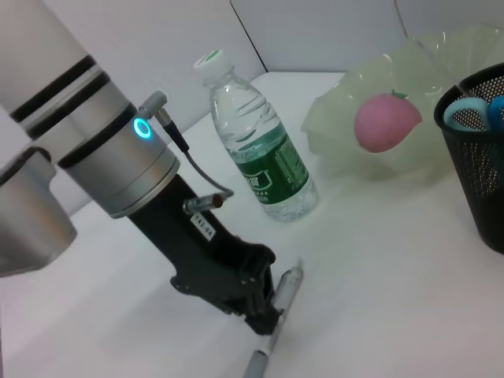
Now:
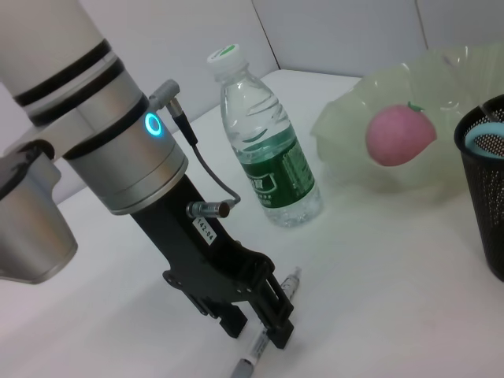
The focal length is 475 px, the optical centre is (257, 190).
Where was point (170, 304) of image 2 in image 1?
[179, 306]
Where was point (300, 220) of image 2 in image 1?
[298, 214]
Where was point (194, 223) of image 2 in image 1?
[191, 220]
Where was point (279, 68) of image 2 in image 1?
[266, 71]
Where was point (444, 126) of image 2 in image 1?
[429, 110]
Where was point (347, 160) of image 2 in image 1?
[338, 151]
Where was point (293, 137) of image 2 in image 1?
[283, 133]
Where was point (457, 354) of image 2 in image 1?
[456, 323]
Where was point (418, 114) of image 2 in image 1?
[403, 101]
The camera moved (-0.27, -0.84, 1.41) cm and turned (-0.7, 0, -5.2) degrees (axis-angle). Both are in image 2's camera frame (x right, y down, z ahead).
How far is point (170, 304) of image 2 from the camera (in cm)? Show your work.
Same point in image 1: (179, 306)
Lens distortion: small
Without the rotation = (179, 306) rotated by (0.7, 0, 5.2) degrees = (169, 292)
Disparity in y = 292 - 304 = -12 px
Pixels from centre = 292 - 190 = 102 px
Depth = (focal length * move down - pixels from centre * move ahead) / disparity = (475 * (-0.84) - 102 * 1.41) / (-12) = (-399 - 143.82) / (-12) = -542.82 / (-12) = 45.2 cm
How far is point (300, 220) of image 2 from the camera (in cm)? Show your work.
Same point in image 1: (298, 214)
Lens distortion: small
Without the rotation = (298, 214) rotated by (0.7, 0, 5.2) degrees = (296, 212)
Disparity in y = 212 - 220 = -8 px, too small to triangulate
Depth by eye ≈ 47.1 cm
